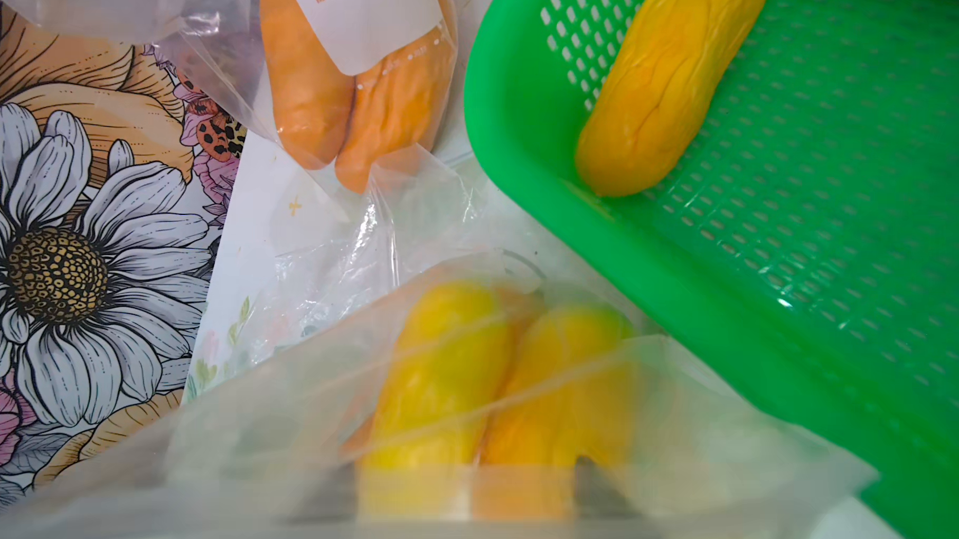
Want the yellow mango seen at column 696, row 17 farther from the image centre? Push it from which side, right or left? left
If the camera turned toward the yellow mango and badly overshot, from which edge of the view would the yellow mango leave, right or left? left
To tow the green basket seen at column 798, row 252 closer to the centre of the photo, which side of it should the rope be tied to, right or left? left
